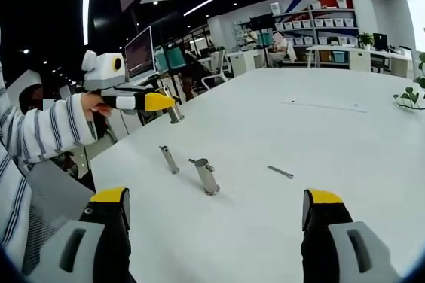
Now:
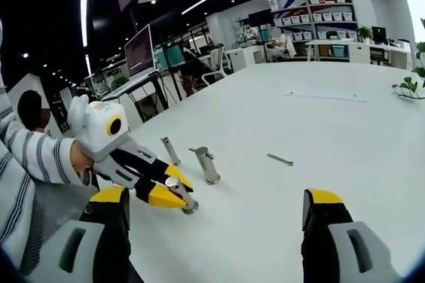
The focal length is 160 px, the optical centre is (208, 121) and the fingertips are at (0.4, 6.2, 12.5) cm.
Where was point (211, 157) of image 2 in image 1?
[211, 169]
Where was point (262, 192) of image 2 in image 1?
[261, 204]
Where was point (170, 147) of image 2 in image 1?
[169, 155]
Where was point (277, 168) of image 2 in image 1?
[276, 180]
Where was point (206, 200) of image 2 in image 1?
[205, 210]
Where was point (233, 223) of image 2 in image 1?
[231, 234]
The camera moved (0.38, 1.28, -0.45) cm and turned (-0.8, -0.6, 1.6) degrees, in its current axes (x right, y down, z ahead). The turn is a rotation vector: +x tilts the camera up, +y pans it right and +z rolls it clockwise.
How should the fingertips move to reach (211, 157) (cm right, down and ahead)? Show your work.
In image 1: (211, 169)
Lens distortion: small
Without the rotation = (211, 169) rotated by (0.8, 0.6, -1.6) degrees = (214, 166)
Shift in y = 166 - 157 = 9 px, too small to triangulate
Estimated depth ≈ 22.1 cm
Right of the camera ≈ 0.4 cm
Down from the camera ≈ 5.2 cm
Offset = (right, down, depth) - fingertips = (0.4, 5.2, 22.1) - (0.4, 6.2, 12.5) = (0.0, -1.0, 9.6) cm
Between the fingers? no
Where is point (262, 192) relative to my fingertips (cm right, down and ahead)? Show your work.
In image 1: (261, 204)
Lens distortion: too large to triangulate
Estimated depth ≈ 20.0 cm
Right of the camera ≈ 7.6 cm
Down from the camera ≈ 10.0 cm
Offset = (right, down, depth) - fingertips = (7.6, 10.0, 20.0) - (0.4, 6.2, 12.5) = (7.2, 3.8, 7.5) cm
Between the fingers? no
